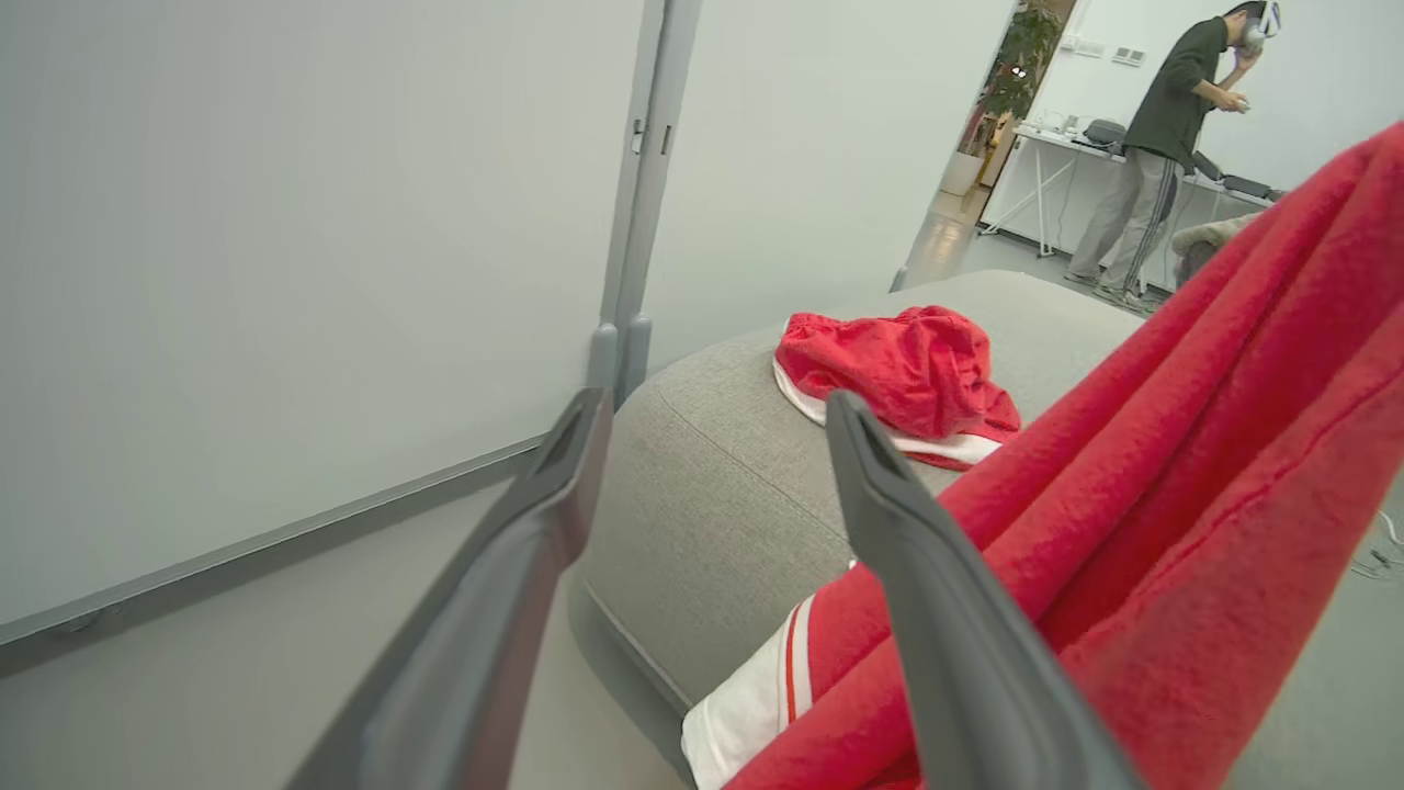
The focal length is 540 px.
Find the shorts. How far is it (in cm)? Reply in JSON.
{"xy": [899, 372], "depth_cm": 37.7}
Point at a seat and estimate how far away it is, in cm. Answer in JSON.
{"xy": [712, 483], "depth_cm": 39.6}
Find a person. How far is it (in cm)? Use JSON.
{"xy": [1163, 142], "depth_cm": 229.5}
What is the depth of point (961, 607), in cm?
6.3
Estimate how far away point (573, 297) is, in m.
0.668
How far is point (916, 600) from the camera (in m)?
0.068
